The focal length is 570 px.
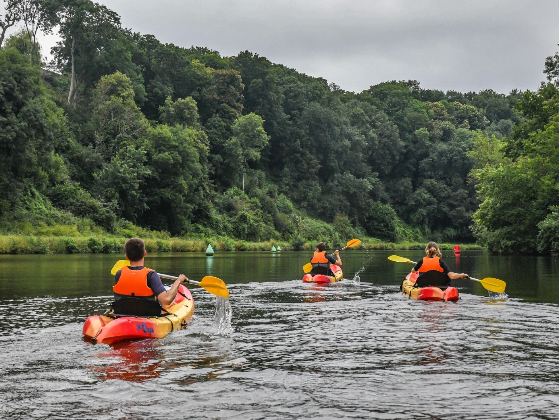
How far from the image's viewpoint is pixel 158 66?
63339 millimetres

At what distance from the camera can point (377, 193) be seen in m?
75.2

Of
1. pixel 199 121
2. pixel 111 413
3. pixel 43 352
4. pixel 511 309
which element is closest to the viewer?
pixel 111 413

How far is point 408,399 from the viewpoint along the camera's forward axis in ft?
14.7

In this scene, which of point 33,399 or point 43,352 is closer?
point 33,399

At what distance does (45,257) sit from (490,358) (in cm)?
2482

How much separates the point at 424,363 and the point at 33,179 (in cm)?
3754

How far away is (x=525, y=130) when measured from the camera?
36.9 meters

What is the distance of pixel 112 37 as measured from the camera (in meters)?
56.9

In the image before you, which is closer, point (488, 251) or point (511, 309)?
point (511, 309)

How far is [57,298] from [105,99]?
42186 millimetres

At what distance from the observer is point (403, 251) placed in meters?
55.1

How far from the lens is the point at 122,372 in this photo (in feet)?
17.4

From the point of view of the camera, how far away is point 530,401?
443 cm

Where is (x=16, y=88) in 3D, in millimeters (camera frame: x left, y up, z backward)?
(15644, 7227, -34473)

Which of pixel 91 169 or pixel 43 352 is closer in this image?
pixel 43 352

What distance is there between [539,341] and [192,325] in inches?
181

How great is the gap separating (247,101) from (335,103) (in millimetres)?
12438

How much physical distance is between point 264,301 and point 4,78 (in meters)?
29.5

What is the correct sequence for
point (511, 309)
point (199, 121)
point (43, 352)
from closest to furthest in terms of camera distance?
point (43, 352) < point (511, 309) < point (199, 121)

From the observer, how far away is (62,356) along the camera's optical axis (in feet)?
19.9

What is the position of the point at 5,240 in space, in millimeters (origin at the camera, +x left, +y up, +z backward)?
(13742, -1545, -29066)

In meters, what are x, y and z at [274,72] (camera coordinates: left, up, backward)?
(0.57, 17.18, -72.08)
